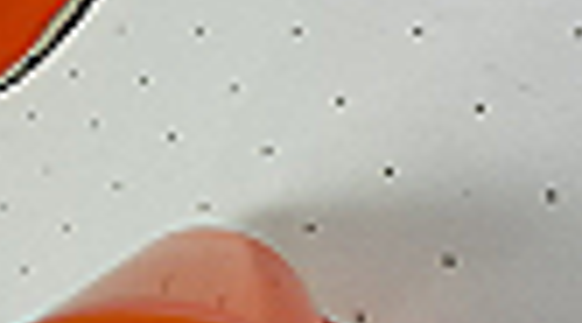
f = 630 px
Question: I need to know: is the spot at column 38, row 214 nearer the camera than the spot at column 480, row 101 is?
Answer: No

Question: Which of these is closer to the viewer: the spot at column 529, row 73 or the spot at column 164, row 31?
Answer: The spot at column 529, row 73

Question: Please tell me the depth of the spot at column 45, row 143 as seen from the camera.
Answer: Around 23.4 centimetres

Question: Measure the straight-line distance from the spot at column 480, row 101 to the spot at column 45, row 143.
Answer: Around 16.0 centimetres

Question: How much farther into the scene does the spot at column 10, row 94 lie than the spot at column 143, row 143?
Answer: Around 4.5 centimetres

Question: How far does the spot at column 164, row 31 sit from the spot at column 143, row 143?
Answer: Around 4.0 centimetres

